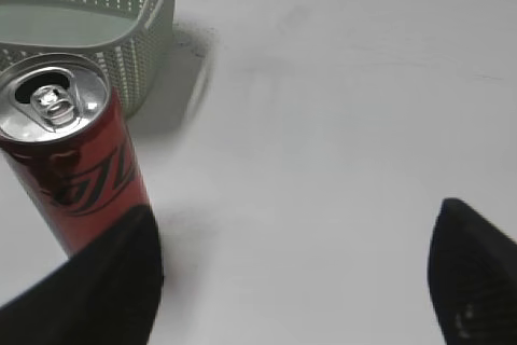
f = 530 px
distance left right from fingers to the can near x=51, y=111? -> 9.7 cm to the left
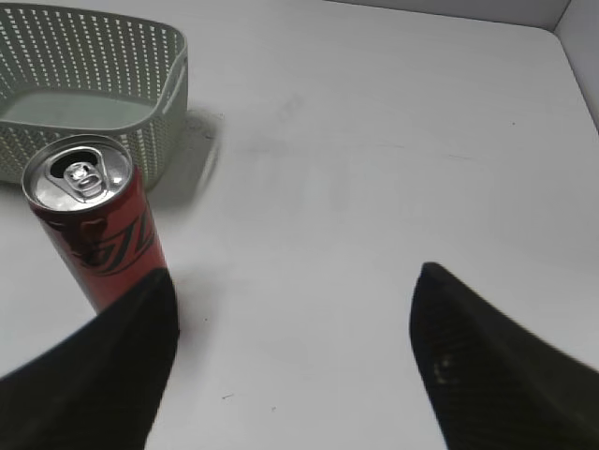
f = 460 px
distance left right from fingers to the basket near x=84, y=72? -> 20.4 cm to the left
